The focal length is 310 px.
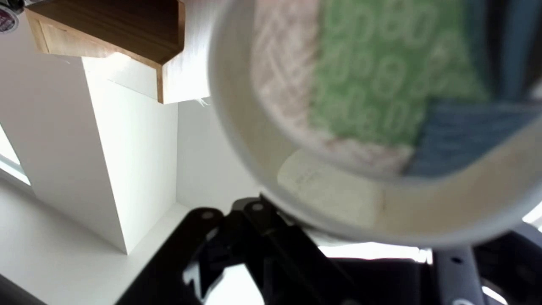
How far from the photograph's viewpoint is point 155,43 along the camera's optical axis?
35.5 centimetres

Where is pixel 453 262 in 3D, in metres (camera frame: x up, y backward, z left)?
(-0.030, -0.085, -0.049)

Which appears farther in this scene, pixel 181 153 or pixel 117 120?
pixel 181 153

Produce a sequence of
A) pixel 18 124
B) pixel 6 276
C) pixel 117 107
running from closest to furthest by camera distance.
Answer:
pixel 117 107 < pixel 18 124 < pixel 6 276

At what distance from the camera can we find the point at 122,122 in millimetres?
1203

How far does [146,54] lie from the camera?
33.7cm

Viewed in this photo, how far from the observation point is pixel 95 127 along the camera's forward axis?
110.3cm

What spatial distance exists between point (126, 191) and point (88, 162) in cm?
22.7

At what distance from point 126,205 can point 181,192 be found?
0.459 m

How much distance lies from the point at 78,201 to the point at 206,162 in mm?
662

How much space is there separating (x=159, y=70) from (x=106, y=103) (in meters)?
0.887

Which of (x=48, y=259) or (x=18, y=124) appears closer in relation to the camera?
(x=18, y=124)

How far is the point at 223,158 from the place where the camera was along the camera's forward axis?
1572 millimetres

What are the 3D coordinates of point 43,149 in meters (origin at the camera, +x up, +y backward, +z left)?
(0.019, -1.367, 1.010)

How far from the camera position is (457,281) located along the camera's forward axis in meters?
0.076

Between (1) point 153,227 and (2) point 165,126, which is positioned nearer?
(2) point 165,126

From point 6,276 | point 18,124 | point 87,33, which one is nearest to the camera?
point 87,33

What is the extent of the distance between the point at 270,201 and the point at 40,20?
1.269 feet

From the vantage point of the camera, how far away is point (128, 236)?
1652 mm

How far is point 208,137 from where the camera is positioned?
1534mm

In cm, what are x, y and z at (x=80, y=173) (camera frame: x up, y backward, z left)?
(-8.6, -136.9, 85.1)

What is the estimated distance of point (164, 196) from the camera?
1.818 meters

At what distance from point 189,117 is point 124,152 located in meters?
0.343
